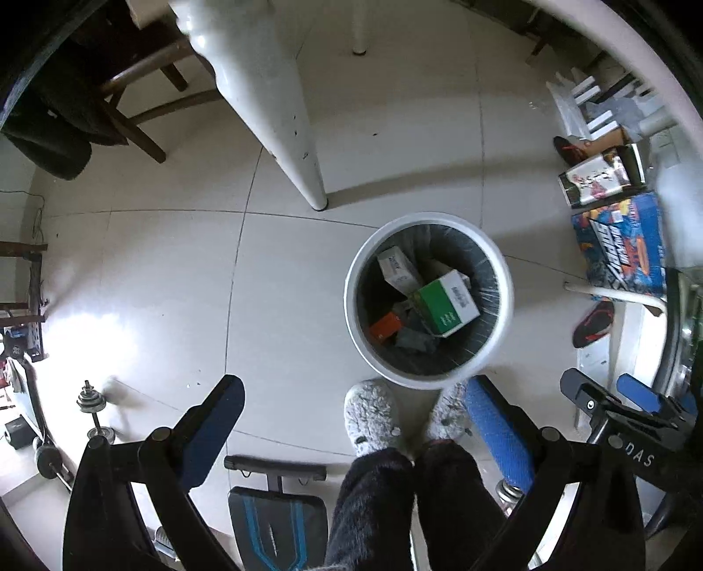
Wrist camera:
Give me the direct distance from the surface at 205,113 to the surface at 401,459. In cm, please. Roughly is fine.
Estimated: 111 centimeters.
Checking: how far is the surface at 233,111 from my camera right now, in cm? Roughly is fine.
Maybe 60 centimeters.
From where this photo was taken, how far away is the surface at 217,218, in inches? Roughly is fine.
It's roughly 24 inches from the lens.
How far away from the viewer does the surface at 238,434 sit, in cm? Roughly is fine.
I'd say 64 centimeters.
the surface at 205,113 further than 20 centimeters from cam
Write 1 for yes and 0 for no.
1
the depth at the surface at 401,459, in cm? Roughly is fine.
About 50 centimeters from the camera.
